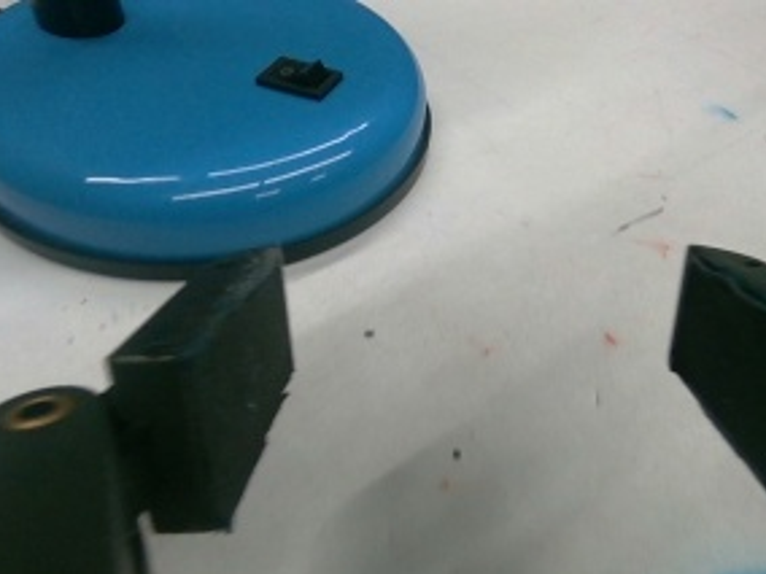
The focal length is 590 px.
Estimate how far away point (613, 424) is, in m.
0.14
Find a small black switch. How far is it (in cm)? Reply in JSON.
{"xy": [298, 79], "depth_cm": 17.1}
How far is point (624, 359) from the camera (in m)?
0.15
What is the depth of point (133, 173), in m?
0.14
